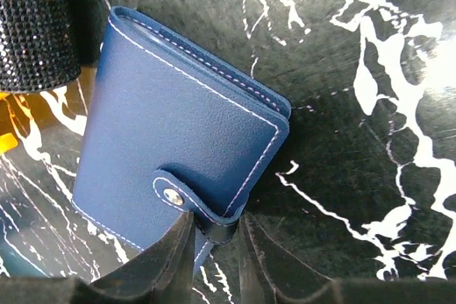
- width of the card holder in scene: 73 mm
- the card holder range from camera: 128 mm
